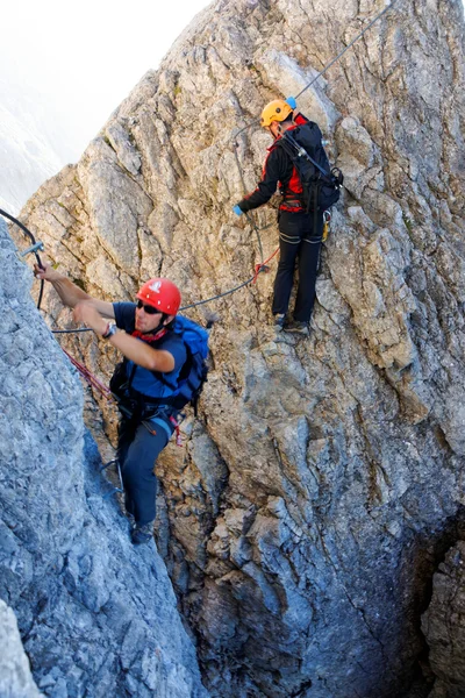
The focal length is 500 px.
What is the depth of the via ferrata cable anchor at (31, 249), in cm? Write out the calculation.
Edges: (18, 255), (43, 244)
Physical span ≈ 29.2 cm
Span in pixels = √((43 - 18)² + (255 - 244)²) = 27 px
Depth = focal length × physical span / span in pixels = 500 × 29.2 / 27 = 540.7 cm
